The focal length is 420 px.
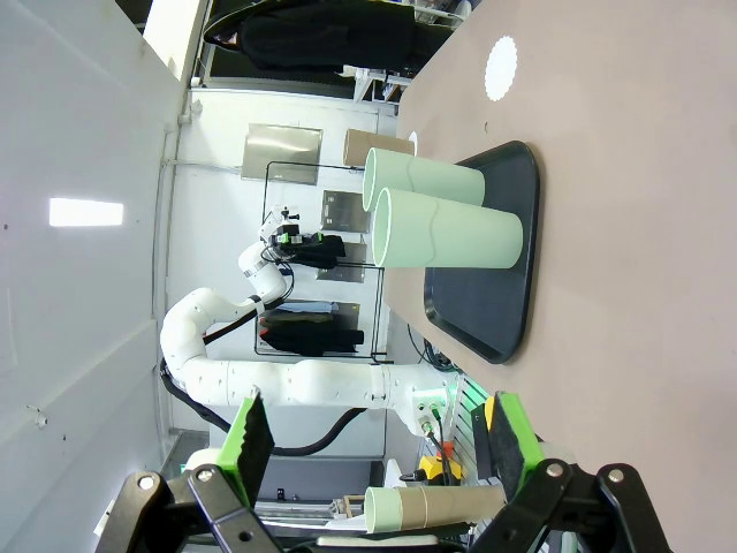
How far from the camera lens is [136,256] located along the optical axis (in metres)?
3.33

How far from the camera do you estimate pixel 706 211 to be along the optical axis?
0.21 meters

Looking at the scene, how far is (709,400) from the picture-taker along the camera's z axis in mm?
195

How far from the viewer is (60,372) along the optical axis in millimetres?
2098

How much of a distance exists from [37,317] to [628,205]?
2660mm

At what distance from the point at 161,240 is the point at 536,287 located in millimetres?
4151

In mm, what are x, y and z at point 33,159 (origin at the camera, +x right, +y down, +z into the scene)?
(-1856, -689, 1658)

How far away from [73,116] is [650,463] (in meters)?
2.95

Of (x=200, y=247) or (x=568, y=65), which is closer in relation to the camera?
(x=568, y=65)

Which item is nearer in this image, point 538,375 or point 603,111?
point 603,111

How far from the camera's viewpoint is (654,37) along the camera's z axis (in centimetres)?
23.2

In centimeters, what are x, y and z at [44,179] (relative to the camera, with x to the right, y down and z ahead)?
(-188.6, -61.1, 180.0)

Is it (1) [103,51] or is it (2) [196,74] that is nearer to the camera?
(1) [103,51]

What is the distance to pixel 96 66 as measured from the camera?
2077 millimetres

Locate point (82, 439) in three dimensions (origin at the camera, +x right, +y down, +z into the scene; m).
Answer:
(-2.057, 1.077, 2.294)

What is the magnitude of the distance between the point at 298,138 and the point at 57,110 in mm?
2713

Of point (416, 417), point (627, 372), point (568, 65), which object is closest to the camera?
point (627, 372)

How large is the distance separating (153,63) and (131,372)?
9.115 feet

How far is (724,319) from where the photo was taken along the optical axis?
0.19 meters

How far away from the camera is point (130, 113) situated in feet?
9.17

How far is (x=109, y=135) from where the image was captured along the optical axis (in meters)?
2.52

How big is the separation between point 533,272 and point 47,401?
2713 mm

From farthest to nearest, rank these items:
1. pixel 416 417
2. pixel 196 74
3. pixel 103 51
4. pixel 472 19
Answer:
pixel 196 74 > pixel 103 51 > pixel 416 417 > pixel 472 19
